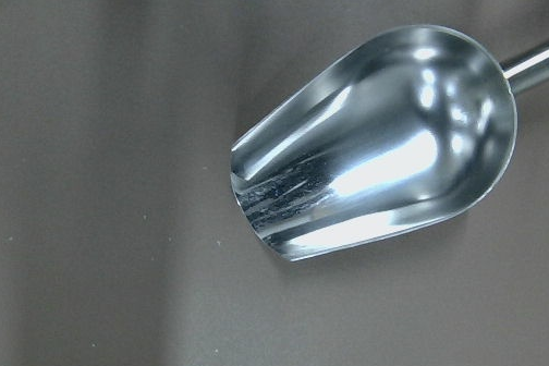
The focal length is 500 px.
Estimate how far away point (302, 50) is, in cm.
27.7
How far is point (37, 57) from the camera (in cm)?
27.0
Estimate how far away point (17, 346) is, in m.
0.285
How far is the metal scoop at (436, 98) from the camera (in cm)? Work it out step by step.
True span ≈ 9.2 cm
Endpoints: (412, 26), (472, 205)
Apparent span = sqrt((472 - 412)^2 + (205 - 26)^2) = 189 px
Depth = focal length * true span / apparent span = 500 * 9.2 / 189 = 24.3 cm
